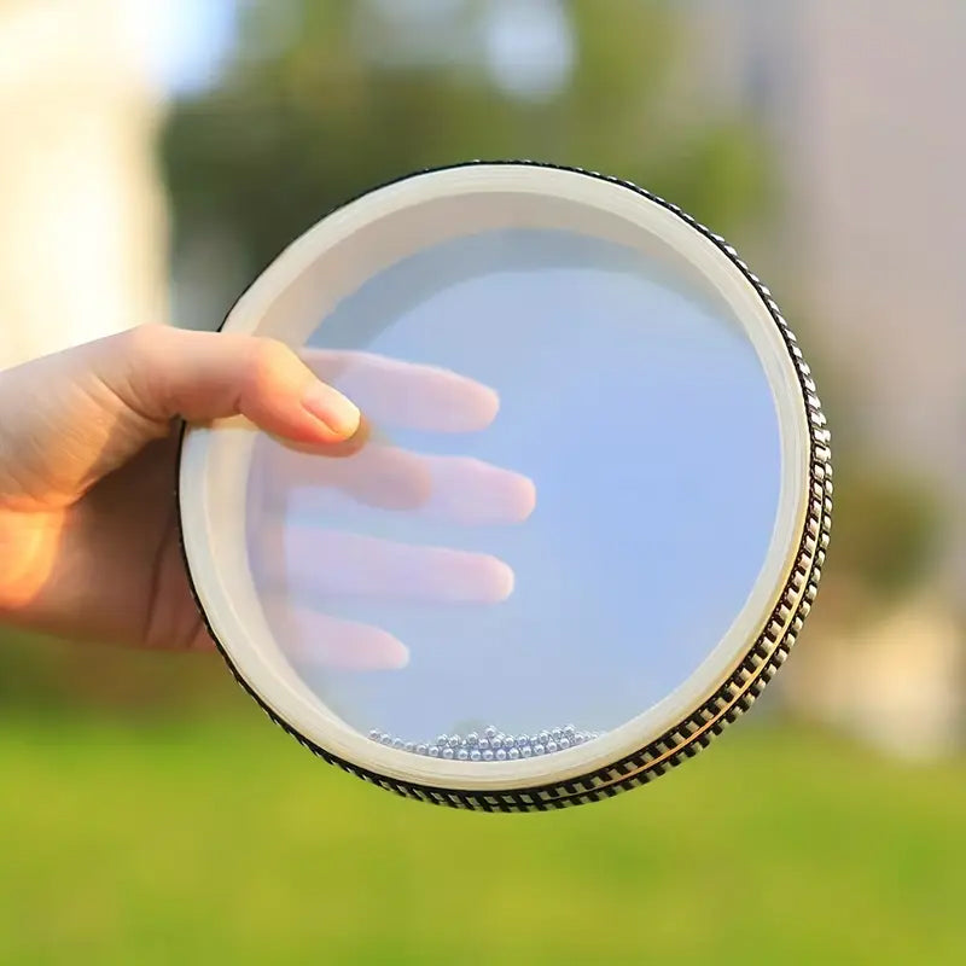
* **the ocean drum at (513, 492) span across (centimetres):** 16
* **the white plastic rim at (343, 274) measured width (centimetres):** 16
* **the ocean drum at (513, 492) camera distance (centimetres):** 48
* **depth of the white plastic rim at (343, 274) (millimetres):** 491
